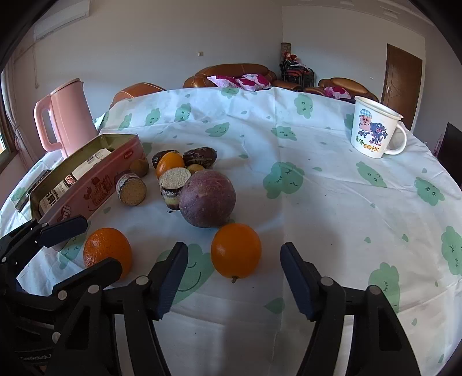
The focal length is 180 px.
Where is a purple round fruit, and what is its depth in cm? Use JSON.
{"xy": [207, 198], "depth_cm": 12.7}
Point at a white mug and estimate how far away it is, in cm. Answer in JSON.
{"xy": [372, 127], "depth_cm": 21.5}
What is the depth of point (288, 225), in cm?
15.2
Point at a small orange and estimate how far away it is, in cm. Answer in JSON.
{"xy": [236, 251], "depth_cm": 11.1}
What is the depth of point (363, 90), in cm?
233.2
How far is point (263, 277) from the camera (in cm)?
12.1
